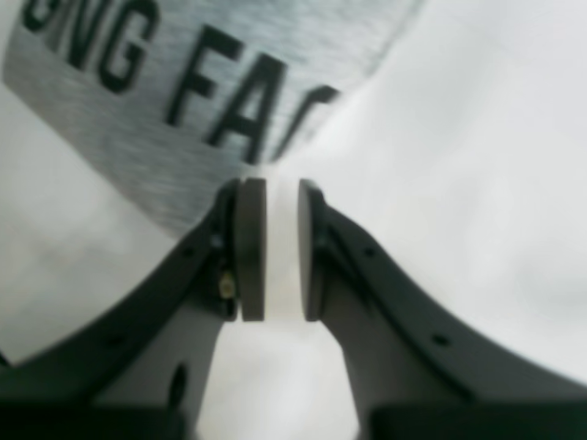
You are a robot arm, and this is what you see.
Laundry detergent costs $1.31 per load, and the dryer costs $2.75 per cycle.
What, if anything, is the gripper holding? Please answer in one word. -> Nothing
Say whether the T-shirt at (145, 122) is located less than 8.7 centimetres from the camera that shot this. -> no
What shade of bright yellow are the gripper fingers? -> They are not yellow; they are dark.
Is the spot at pixel (358, 260) more remote from the camera than the spot at pixel (434, 236)? -> no
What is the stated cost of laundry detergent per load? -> The stated cost of laundry detergent is $1.31 per load.
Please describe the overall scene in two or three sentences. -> Two dark gripper fingers extend from the bottom of the image over a plain, pale surface. A grey piece of fabric printed with large dark capital letters lies at the upper left, partly out of view. The image is somewhat blurry.
